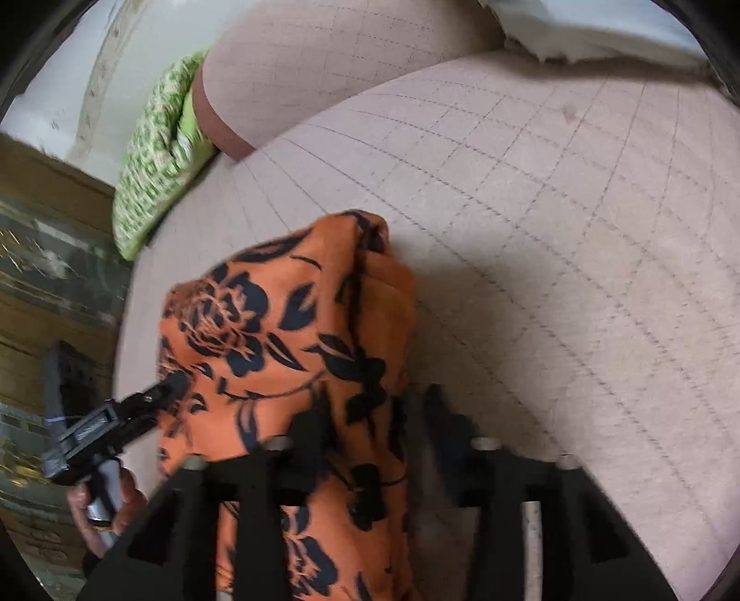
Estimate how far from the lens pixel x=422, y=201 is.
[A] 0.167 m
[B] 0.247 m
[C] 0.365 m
A
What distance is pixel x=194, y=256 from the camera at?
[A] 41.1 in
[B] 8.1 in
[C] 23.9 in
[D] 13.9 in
D
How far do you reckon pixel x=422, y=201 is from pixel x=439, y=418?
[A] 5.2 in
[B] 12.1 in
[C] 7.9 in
A
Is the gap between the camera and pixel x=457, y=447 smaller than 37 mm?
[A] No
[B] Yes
A
